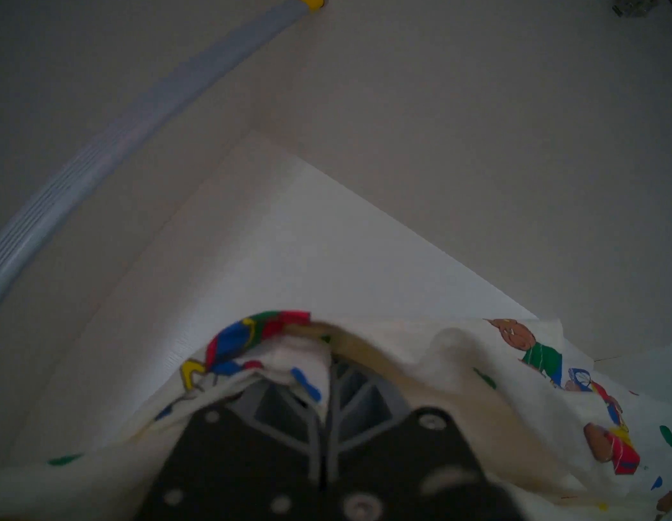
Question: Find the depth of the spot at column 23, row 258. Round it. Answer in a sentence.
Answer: The camera is separated from the spot at column 23, row 258 by 0.14 m.

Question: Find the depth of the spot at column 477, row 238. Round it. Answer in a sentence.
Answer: The camera is separated from the spot at column 477, row 238 by 0.55 m.

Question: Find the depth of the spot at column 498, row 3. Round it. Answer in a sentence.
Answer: The camera is separated from the spot at column 498, row 3 by 0.27 m.

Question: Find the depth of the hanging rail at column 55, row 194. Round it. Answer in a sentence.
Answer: The camera is separated from the hanging rail at column 55, row 194 by 0.16 m.

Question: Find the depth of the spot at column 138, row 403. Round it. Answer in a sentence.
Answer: The camera is separated from the spot at column 138, row 403 by 0.35 m.

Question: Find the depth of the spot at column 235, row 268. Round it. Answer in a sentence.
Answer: The camera is separated from the spot at column 235, row 268 by 0.45 m.

